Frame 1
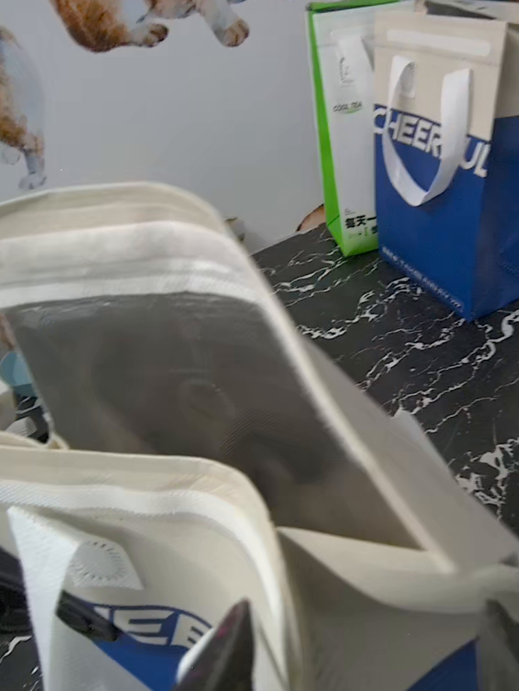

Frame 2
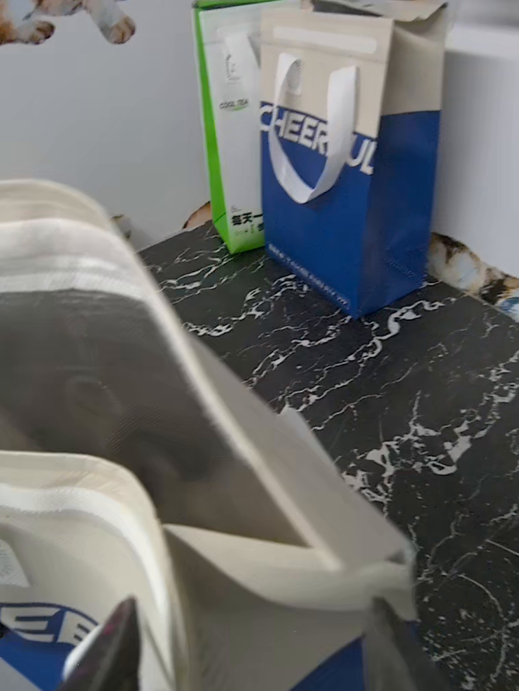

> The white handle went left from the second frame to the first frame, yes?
no
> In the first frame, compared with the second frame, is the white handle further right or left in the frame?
right
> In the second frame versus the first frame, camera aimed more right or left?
right
